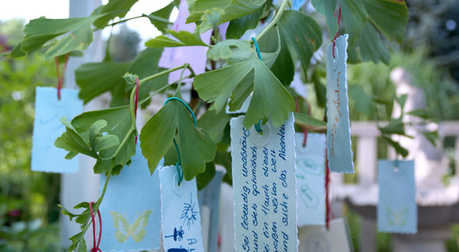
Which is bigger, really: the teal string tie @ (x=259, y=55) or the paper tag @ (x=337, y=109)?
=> The paper tag
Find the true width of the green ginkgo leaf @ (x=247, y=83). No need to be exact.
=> 6 cm
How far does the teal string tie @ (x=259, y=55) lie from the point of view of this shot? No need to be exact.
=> 37 cm
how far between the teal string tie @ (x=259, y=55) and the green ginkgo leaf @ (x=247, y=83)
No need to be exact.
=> 2 cm
